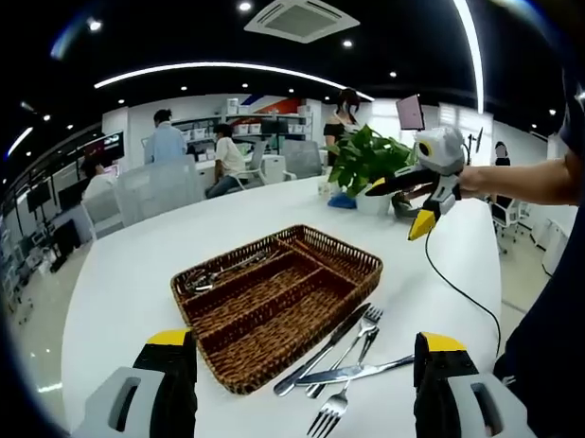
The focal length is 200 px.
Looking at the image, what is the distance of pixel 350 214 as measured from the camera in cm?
71.5

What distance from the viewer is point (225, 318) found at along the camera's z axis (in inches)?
11.75

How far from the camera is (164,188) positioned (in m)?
0.86

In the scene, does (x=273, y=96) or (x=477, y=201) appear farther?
(x=273, y=96)

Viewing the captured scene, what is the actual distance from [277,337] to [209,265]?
0.21 meters

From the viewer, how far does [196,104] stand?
138.43 inches

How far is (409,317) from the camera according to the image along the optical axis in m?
0.28

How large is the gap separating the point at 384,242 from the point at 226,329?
0.46 meters

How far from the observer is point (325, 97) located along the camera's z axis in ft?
16.05

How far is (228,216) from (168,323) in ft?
1.63

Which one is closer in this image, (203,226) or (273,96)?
(203,226)

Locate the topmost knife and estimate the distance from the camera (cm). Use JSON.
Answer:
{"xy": [358, 372], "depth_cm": 20.0}

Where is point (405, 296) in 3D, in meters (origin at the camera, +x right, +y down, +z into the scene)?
(0.221, 0.150, 0.326)

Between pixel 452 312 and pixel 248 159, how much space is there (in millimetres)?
2411

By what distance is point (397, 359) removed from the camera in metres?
0.21

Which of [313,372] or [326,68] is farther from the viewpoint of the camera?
[326,68]

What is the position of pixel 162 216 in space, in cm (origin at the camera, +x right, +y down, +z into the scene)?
(-60.8, -2.6, 78.9)

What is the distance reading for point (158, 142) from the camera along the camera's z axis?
63.02 inches
